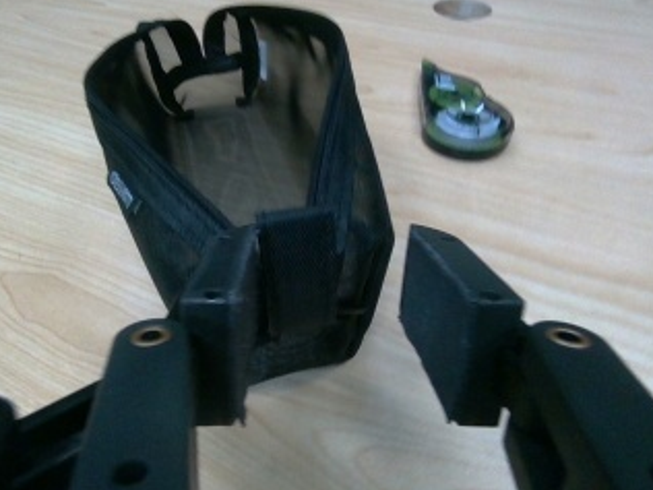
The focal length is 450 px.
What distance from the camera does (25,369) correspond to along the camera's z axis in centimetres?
16.3

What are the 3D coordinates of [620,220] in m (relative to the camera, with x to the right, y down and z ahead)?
(0.140, -0.012, 0.226)

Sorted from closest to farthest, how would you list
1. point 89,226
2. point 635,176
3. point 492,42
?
point 89,226, point 635,176, point 492,42

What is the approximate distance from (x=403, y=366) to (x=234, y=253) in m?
0.11

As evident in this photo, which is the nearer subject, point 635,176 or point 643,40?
point 635,176

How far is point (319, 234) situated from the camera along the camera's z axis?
0.10 m

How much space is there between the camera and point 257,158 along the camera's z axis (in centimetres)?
24.7

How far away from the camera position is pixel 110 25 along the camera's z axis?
383 mm

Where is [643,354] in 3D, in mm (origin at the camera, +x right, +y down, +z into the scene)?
(118, 41, 178)

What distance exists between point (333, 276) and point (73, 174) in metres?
0.20

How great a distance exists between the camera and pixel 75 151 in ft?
0.84

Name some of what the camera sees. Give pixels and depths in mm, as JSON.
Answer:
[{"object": "black pouch", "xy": [242, 182], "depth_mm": 234}, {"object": "tape dispenser", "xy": [465, 110], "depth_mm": 263}]

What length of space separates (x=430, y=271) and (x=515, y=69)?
0.29 metres

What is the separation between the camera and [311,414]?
0.16 meters

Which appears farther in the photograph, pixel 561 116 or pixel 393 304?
pixel 561 116

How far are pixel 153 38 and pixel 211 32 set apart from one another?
0.109 ft

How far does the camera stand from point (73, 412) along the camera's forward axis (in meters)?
0.06

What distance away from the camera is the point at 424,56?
0.34 metres
